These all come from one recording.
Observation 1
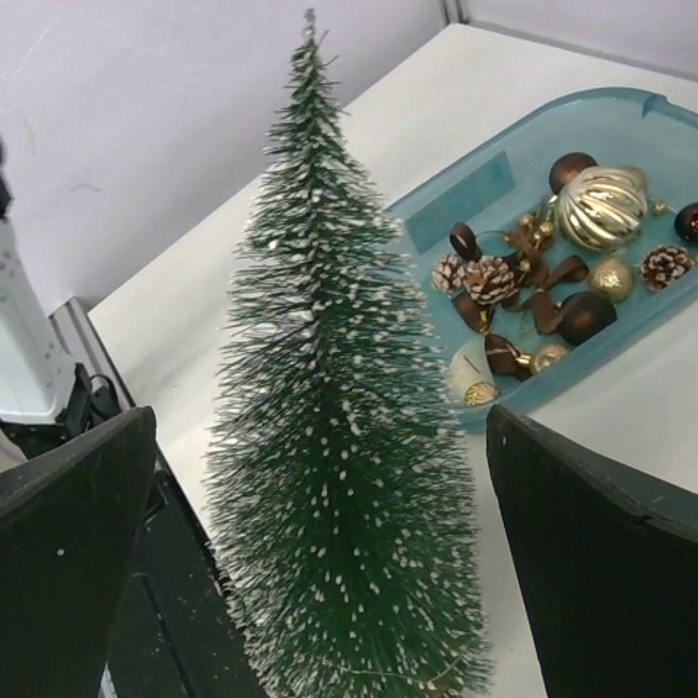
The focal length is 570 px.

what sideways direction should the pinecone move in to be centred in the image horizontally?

left

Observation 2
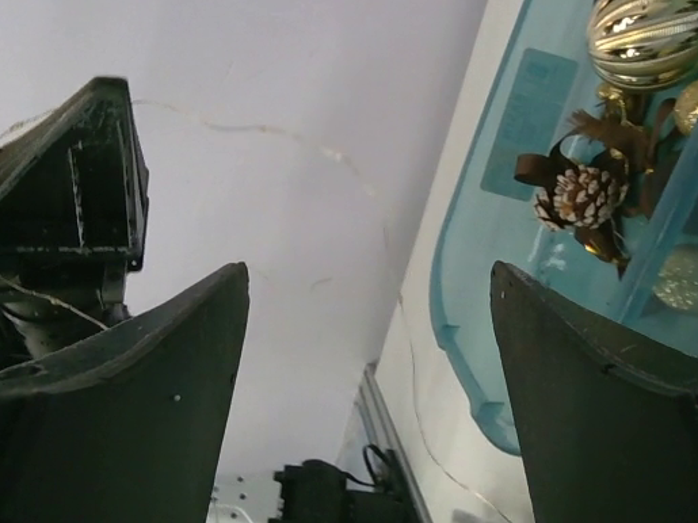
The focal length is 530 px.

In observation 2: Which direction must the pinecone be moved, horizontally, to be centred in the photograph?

left

